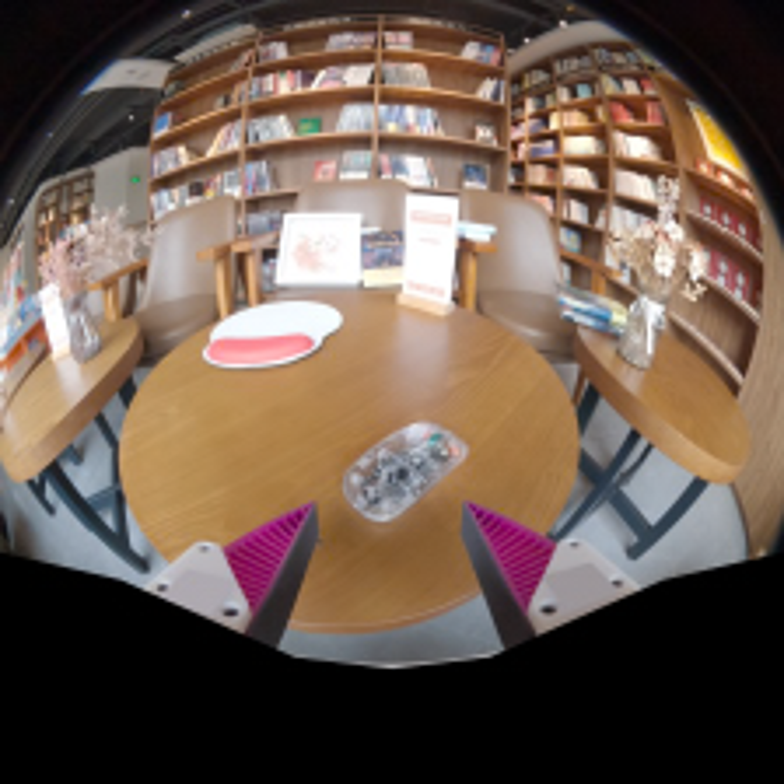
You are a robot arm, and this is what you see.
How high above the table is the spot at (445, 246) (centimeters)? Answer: 12.7 centimeters.
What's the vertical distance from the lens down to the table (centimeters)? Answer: 21.0 centimeters.
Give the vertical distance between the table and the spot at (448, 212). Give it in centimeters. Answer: 18.9 centimeters.
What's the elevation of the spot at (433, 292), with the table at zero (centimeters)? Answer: 3.6 centimeters.
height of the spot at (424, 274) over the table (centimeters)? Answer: 6.6 centimeters.
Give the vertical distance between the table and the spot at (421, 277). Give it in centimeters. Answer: 5.9 centimeters.
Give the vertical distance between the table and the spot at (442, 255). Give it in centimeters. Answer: 10.9 centimeters.
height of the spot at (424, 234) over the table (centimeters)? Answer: 14.2 centimeters.
